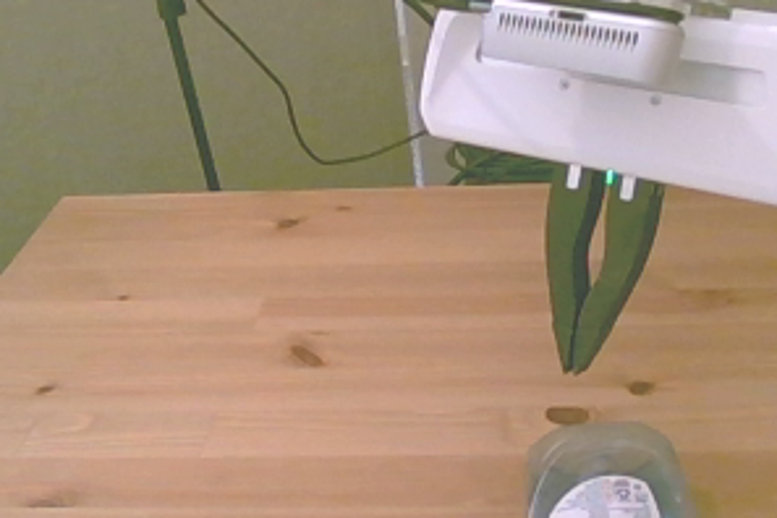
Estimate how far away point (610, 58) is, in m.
0.461
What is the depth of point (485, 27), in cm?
48.9
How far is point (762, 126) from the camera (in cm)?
42.9
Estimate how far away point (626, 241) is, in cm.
47.3
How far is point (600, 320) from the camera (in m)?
0.487
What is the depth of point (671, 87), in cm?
44.6
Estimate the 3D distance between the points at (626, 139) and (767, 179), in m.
0.065
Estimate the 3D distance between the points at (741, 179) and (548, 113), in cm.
9.6
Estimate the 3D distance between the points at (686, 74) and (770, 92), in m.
0.038
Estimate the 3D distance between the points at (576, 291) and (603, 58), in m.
0.108
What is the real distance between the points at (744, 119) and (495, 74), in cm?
12.2
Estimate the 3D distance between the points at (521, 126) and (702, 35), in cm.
9.4
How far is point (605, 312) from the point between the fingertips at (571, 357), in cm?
2.8
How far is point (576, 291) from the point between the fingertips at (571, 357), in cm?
3.6
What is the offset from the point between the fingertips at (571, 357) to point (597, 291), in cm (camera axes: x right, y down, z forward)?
1.1, -3.2, -2.1
